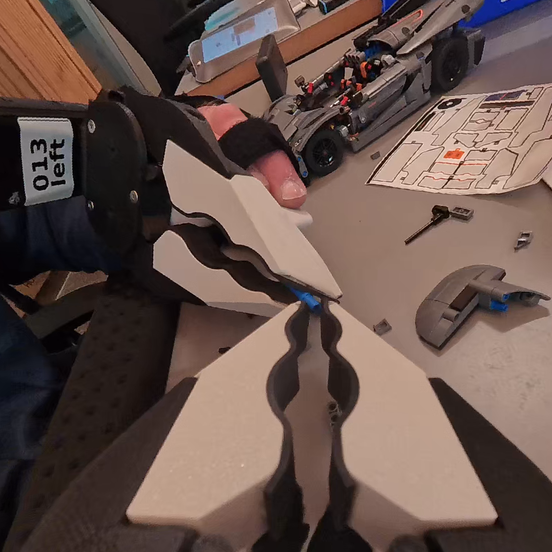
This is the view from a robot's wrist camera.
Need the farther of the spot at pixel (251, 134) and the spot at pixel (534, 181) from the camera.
the spot at pixel (534, 181)
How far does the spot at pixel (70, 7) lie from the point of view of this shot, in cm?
~443.9 centimetres
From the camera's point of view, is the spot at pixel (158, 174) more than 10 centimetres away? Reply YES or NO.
YES
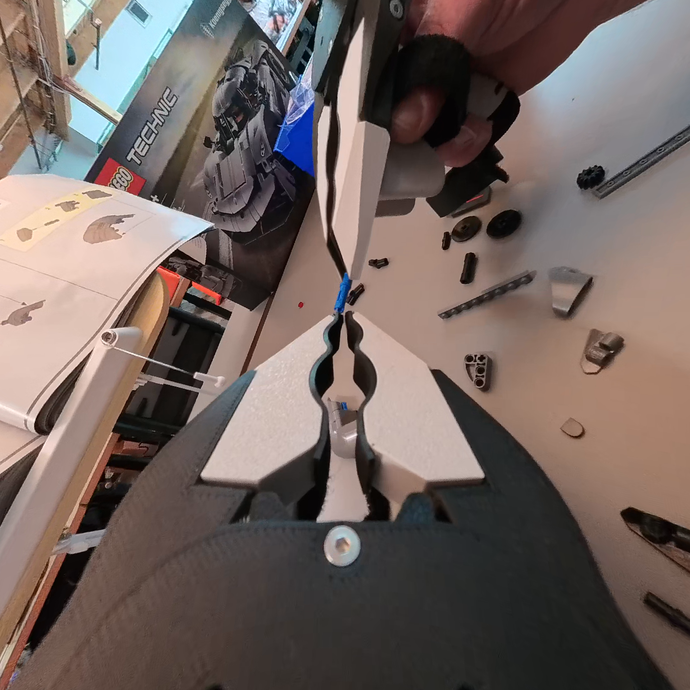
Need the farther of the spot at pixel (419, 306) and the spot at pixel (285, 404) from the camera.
the spot at pixel (419, 306)
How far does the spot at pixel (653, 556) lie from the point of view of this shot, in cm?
~11.5 centimetres
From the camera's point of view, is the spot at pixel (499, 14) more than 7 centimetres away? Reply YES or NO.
YES
